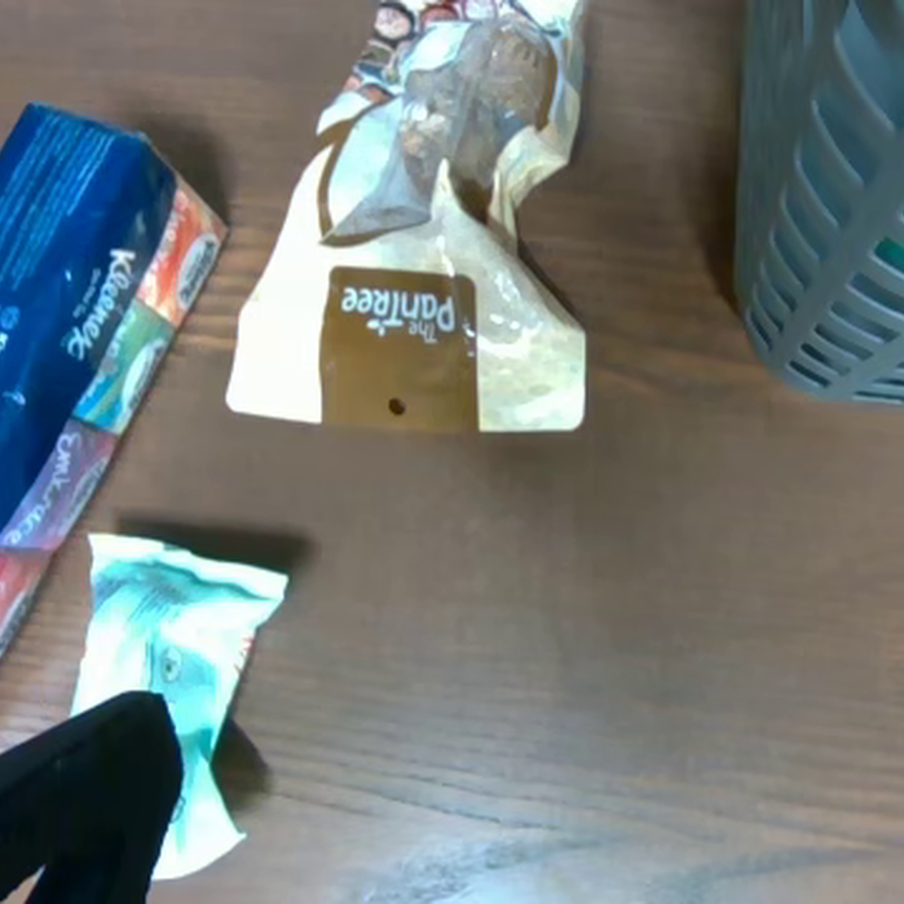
Input: Should the end effector go left or right so it's aligned with the teal packet @ (187, 603)?
Output: left
Input: Sideways, where's the beige snack packet @ (408, 335) compared to the fingertips (centimeters)?
Output: left: 6.4
Input: fingertips to the teal packet @ (187, 603), forward component along the gripper's pointing direction only (centimeters)?
Output: 17.0
Input: How far ahead of the fingertips is the beige snack packet @ (408, 335), measured along the gripper's pointing direction (centimeters)?
Output: 24.6
